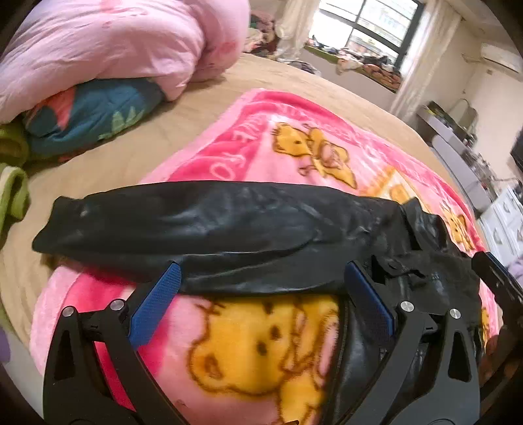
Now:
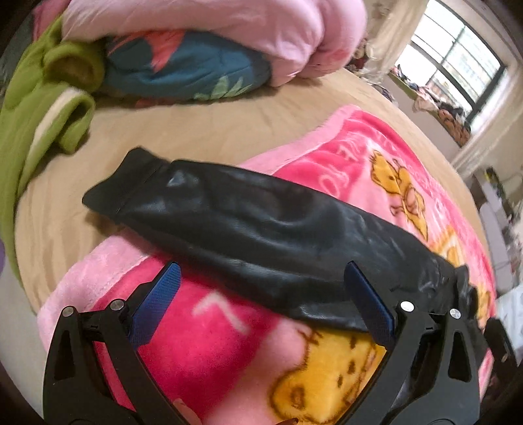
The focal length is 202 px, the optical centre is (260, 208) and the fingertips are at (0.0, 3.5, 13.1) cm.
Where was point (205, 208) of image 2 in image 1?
[107, 225]
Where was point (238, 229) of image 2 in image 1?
[132, 233]
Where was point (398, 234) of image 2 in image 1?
[306, 192]
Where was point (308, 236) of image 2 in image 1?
[192, 222]
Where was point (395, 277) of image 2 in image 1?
[309, 234]
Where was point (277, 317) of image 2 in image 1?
[177, 296]
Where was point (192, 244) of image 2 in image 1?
[106, 254]
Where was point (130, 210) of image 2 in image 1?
[61, 243]
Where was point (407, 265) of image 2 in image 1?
[322, 218]
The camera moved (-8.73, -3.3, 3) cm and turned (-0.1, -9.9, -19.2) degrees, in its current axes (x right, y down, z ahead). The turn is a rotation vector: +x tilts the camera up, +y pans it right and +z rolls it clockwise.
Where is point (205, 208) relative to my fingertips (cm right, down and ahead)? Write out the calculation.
Match in image 1: (107, 225)
Lens distortion: too large to triangulate
Depth ≈ 17.0 cm
Right of the camera ≈ -4.8 cm
Down from the camera ≈ 0.0 cm
Offset = (right, down, depth) - fingertips = (-4.8, 0.0, 17.0) - (0.0, 3.5, 13.1) = (-4.8, -3.5, 3.9) cm
Between the fingers? no
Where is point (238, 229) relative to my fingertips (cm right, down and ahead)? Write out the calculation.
Match in image 1: (132, 233)
Lens distortion: too large to triangulate
Depth ≈ 17.3 cm
Right of the camera = (x - centre x) × depth / focal length = (238 - 260) × 17.3 / 202 = -1.9 cm
Down from the camera = (y - centre y) × depth / focal length = (229 - 208) × 17.3 / 202 = 1.8 cm
Offset = (right, down, depth) - fingertips = (-1.9, 1.8, 17.3) - (0.0, 3.5, 13.1) = (-1.9, -1.7, 4.2) cm
Between the fingers? no
